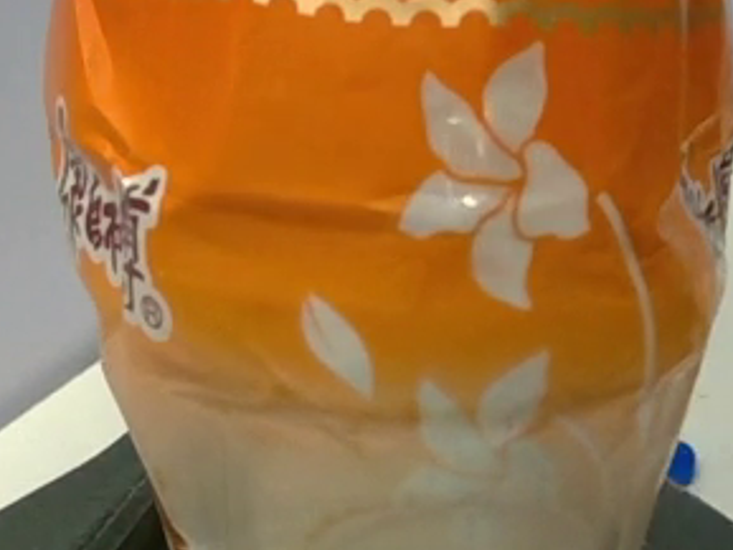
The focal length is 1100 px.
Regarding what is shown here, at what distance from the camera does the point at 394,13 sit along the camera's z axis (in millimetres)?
62

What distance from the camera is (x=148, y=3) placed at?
0.069 metres

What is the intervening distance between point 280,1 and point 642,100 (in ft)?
0.074

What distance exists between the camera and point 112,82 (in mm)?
71

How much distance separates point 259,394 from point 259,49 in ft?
0.069

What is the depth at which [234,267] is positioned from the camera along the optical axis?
0.218 feet

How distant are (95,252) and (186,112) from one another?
14 millimetres

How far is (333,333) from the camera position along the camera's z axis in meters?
0.065

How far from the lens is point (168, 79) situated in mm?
68

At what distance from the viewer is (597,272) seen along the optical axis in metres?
0.066

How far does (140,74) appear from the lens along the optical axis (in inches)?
2.73

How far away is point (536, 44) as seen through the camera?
2.45 inches

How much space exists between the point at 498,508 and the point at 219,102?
32 millimetres

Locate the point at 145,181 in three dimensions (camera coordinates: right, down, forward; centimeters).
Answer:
(-1.4, -0.6, 6.9)

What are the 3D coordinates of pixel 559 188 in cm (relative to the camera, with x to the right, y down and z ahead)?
(1.1, -0.5, 6.4)

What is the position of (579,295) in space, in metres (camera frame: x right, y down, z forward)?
(0.013, 0.001, 0.066)
